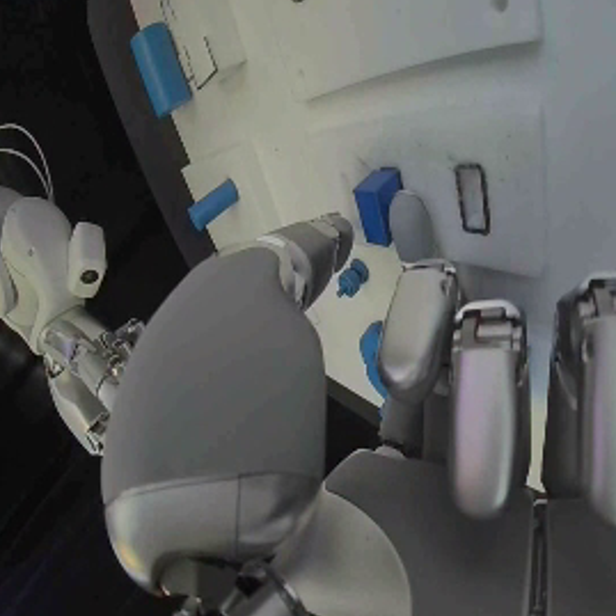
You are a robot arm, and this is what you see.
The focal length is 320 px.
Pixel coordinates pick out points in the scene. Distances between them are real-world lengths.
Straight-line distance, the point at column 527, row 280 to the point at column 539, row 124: 5.3 centimetres.
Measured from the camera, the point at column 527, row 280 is 10.4 centimetres away.
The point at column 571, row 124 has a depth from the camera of 6.5 centimetres.
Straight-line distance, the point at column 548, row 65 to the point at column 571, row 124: 1.7 centimetres.
